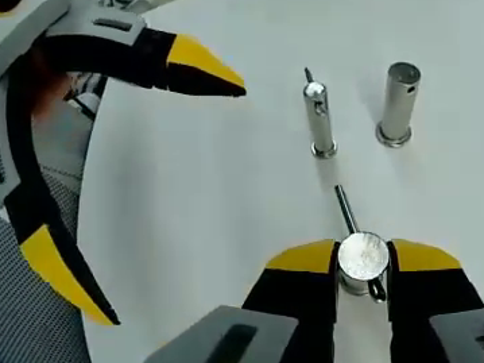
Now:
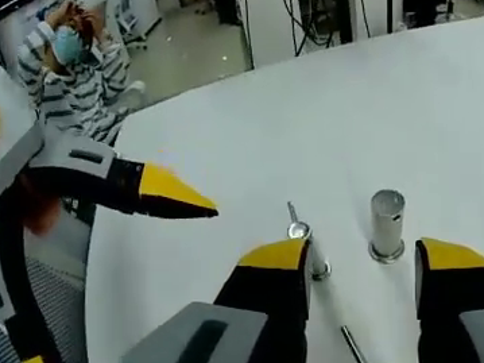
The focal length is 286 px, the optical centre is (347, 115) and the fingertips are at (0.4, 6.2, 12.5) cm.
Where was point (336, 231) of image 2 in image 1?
[347, 113]
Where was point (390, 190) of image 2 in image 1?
[406, 64]
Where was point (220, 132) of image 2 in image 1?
[234, 23]
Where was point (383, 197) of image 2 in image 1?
[399, 69]
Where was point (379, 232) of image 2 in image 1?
[391, 108]
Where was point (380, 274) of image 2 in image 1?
[385, 157]
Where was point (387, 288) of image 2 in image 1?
[390, 171]
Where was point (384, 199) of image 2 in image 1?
[400, 71]
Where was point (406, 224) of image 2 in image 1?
[417, 103]
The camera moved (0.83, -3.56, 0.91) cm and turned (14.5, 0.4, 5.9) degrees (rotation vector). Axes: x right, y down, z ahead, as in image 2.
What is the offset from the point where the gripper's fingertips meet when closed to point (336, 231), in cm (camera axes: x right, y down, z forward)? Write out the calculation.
Same point in image 1: (347, 113)
Lens distortion: too large to triangulate
Depth by eye ≈ 20.9 cm
Right of the camera ≈ -0.9 cm
Down from the camera ≈ 9.0 cm
From the fingertips = (right, down, depth) - fingertips = (-0.9, 9.0, 20.9) - (0.4, 6.2, 12.5) = (-1.3, 2.8, 8.4) cm
Between the fingers? no
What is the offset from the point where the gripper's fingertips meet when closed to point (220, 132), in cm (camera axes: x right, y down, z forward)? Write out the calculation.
Same point in image 1: (234, 23)
Lens distortion: too large to triangulate
Depth by eye ≈ 31.8 cm
Right of the camera ≈ -15.2 cm
Down from the camera ≈ 2.1 cm
From the fingertips = (right, down, depth) - fingertips = (-15.2, 2.1, 31.8) - (0.4, 6.2, 12.5) = (-15.6, -4.1, 19.3) cm
Between the fingers? no
